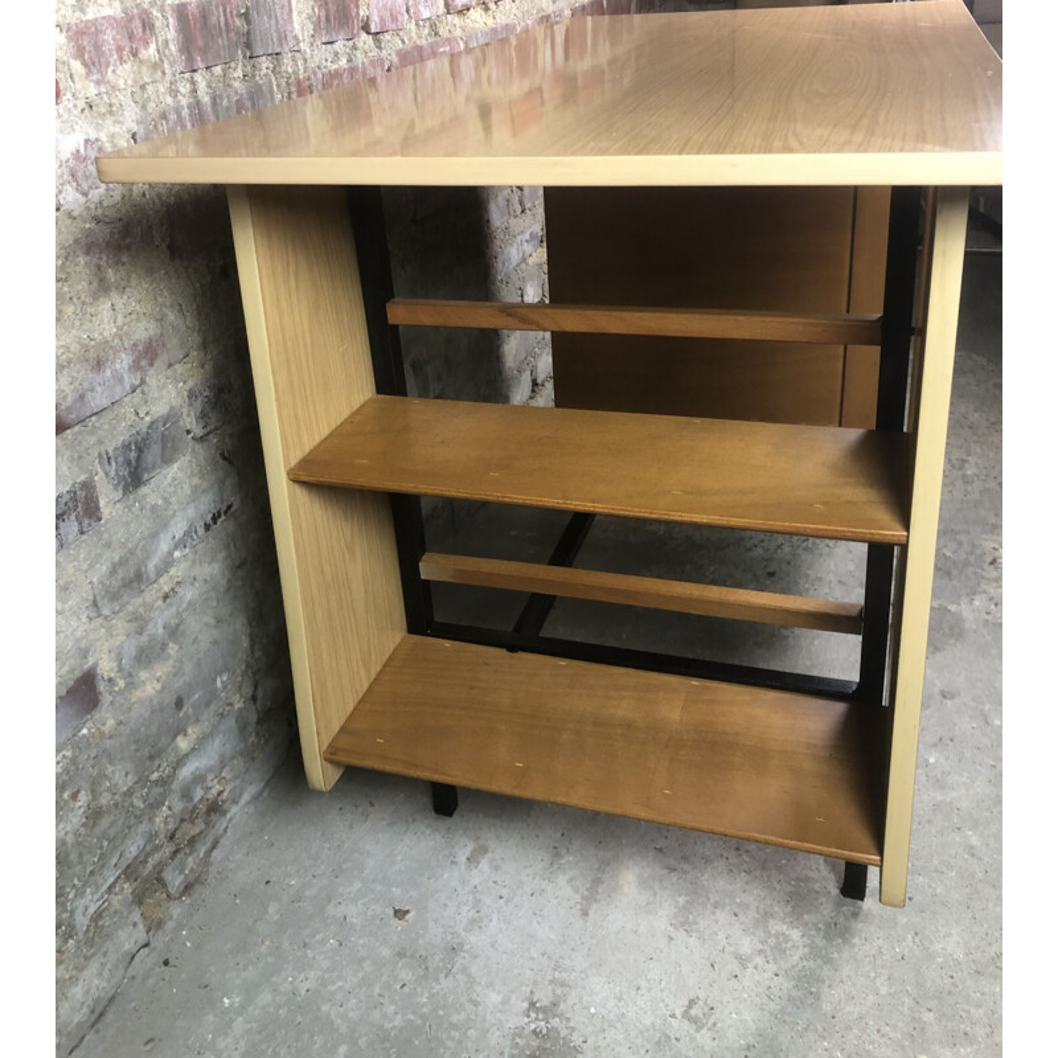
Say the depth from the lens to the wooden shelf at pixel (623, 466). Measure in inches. About 61.3 in
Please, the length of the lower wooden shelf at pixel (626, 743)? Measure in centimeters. About 56.0 cm
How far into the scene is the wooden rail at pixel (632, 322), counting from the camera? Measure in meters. About 1.625 m
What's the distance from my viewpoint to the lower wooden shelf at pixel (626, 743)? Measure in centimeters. About 168.5 cm
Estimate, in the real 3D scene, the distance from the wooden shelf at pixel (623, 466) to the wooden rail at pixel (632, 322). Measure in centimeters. About 16.5 cm
